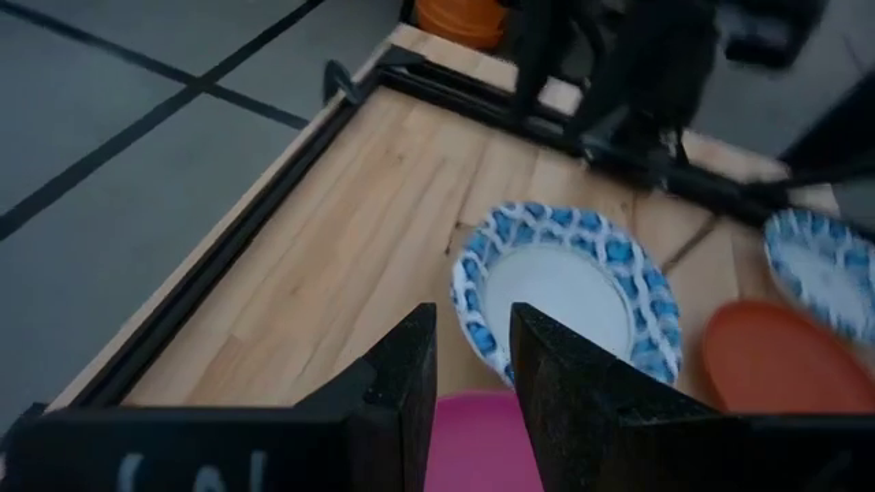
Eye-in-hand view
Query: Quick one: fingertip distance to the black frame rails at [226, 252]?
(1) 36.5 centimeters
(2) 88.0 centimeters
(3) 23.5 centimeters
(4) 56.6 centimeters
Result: 1
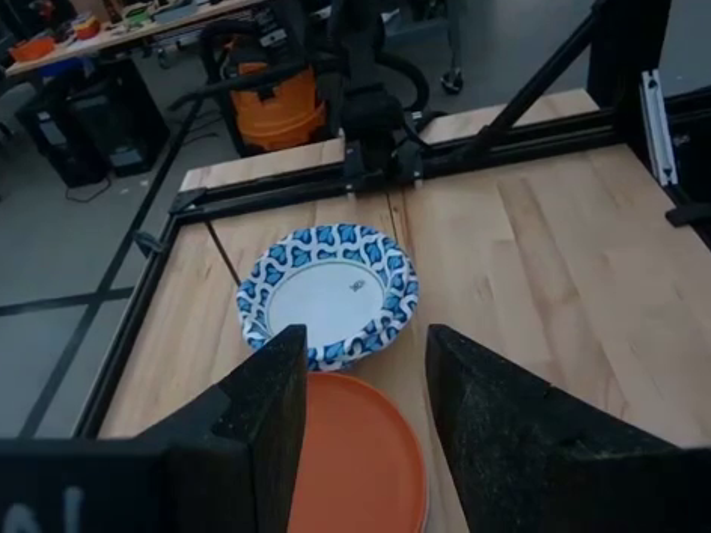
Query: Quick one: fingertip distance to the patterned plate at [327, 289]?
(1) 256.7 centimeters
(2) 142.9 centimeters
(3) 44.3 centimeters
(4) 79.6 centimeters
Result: 3
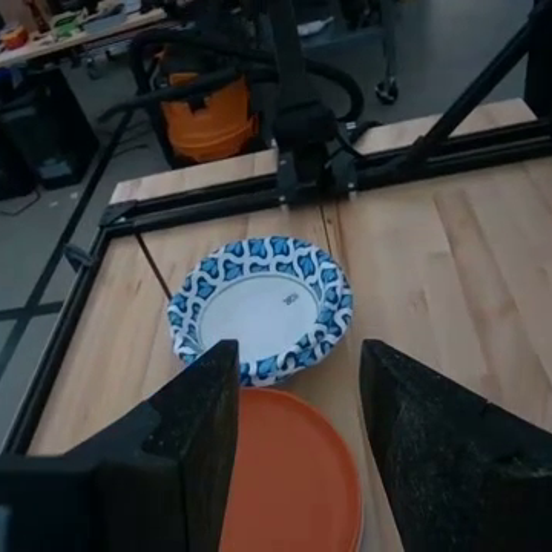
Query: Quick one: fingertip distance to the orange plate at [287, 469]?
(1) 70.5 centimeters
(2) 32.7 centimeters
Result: 2
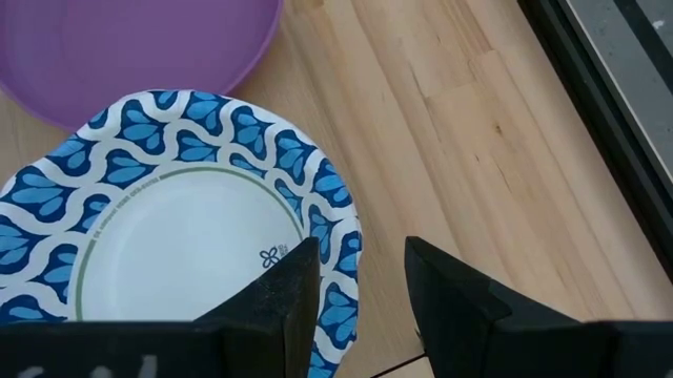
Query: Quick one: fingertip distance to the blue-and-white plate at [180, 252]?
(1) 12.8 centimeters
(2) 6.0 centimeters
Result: 1
